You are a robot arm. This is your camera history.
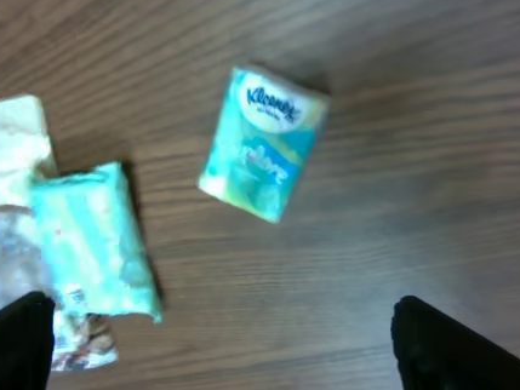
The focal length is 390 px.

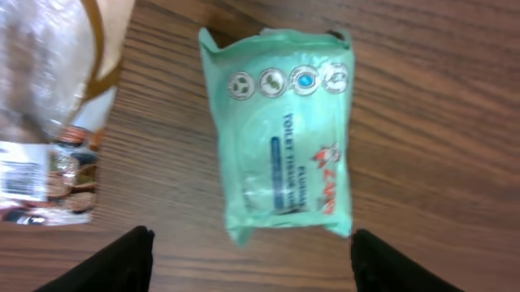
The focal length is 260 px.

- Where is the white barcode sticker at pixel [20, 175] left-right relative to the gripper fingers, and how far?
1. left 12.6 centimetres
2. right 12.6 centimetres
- 1.
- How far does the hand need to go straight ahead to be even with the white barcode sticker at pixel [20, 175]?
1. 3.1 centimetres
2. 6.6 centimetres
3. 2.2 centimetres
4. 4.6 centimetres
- 4.
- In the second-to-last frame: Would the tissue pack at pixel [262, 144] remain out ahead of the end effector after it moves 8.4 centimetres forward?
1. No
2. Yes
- 2.
